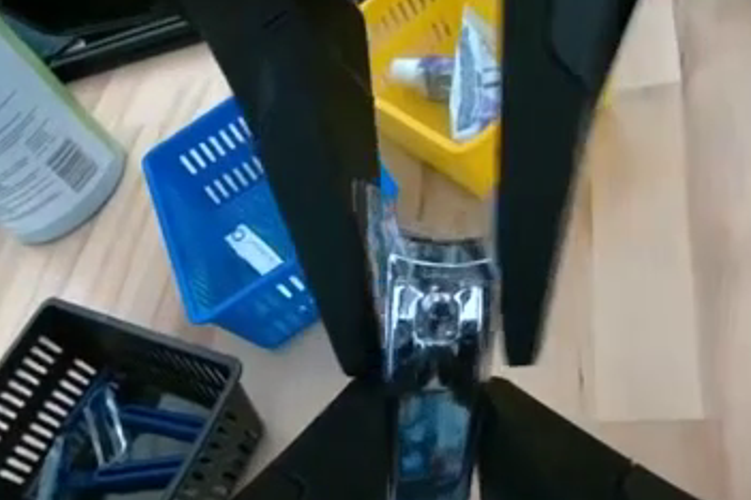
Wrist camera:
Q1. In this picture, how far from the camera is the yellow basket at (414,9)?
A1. About 16.8 inches

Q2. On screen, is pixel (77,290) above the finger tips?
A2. Yes

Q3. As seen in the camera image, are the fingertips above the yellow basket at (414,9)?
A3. No

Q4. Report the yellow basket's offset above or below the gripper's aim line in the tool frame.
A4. 3.0 inches up

